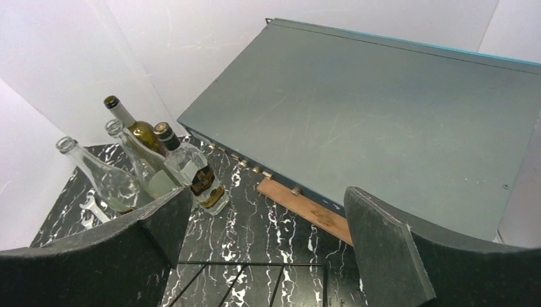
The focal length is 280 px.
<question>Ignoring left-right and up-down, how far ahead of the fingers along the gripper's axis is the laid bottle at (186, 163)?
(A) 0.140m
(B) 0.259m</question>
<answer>B</answer>
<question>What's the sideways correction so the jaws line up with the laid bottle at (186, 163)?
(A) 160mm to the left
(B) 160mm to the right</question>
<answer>A</answer>
